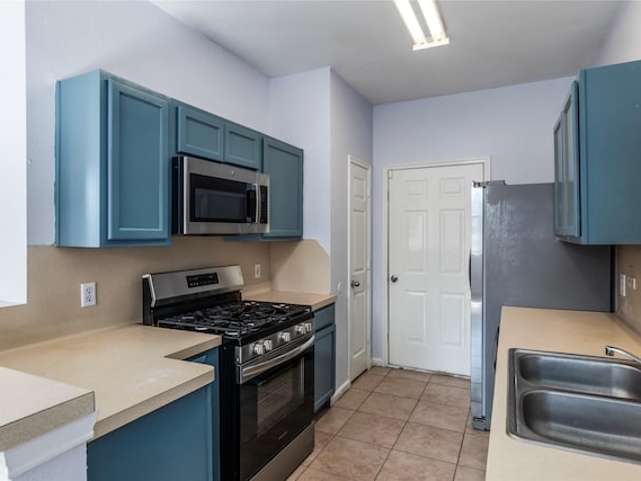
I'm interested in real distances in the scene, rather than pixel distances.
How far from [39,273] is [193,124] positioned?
3.39 feet

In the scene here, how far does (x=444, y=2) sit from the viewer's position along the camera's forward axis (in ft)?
7.75

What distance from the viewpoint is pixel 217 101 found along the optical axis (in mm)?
2877

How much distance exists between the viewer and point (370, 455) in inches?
100

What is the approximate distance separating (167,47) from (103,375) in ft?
6.37

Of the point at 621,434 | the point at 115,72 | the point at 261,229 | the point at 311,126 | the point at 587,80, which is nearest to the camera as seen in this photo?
the point at 621,434

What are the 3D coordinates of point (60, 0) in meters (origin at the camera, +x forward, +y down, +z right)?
(1.90, -1.11, -1.21)

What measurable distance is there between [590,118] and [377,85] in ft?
7.47

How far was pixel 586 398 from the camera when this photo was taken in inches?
47.7

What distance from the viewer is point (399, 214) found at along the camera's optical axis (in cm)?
413

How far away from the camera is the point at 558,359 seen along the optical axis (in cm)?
164

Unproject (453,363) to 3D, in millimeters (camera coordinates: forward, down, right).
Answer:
(3918, 1193, 1294)

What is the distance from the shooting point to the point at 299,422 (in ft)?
7.85

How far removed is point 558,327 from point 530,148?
2.00m

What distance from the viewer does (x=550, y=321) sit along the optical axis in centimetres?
234

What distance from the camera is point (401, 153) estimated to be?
411 centimetres

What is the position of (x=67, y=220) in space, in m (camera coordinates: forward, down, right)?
(1.86, -0.09, -1.15)

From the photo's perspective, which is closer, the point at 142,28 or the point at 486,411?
the point at 142,28

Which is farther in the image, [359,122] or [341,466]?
[359,122]

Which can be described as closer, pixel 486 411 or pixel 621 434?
pixel 621 434

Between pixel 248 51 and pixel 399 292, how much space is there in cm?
261

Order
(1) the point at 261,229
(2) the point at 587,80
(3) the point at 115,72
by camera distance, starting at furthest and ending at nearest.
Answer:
1. (1) the point at 261,229
2. (3) the point at 115,72
3. (2) the point at 587,80

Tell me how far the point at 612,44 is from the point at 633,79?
128 cm
